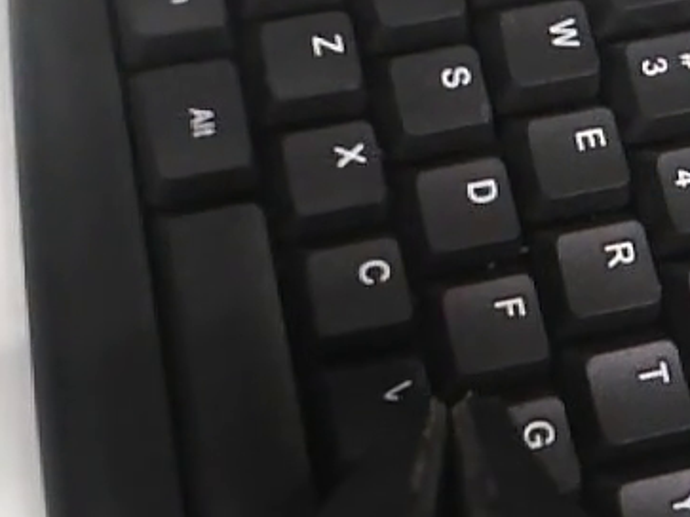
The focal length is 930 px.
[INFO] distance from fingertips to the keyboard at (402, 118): 6.1 centimetres
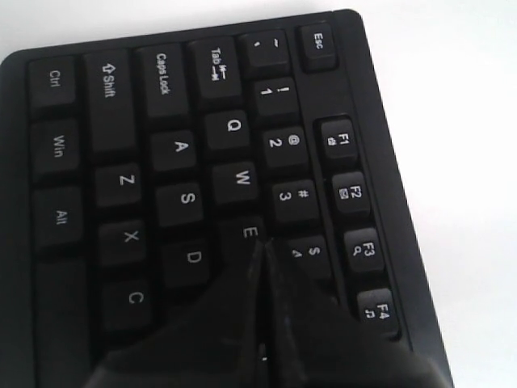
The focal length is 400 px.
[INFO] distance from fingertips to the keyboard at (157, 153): 5.7 centimetres
